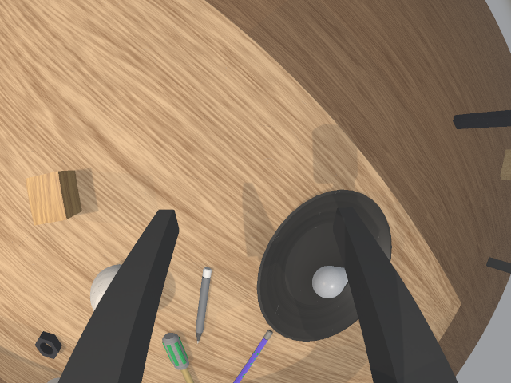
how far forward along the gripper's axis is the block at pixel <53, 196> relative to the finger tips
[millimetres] 42 mm.
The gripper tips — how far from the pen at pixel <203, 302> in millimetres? 160 mm.
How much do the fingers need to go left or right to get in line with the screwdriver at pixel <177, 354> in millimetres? Left by 76 mm.
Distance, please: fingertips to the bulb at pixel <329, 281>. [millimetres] 170 mm.
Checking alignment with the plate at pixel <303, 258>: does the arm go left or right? Right.
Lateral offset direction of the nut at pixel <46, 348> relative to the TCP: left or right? Left.
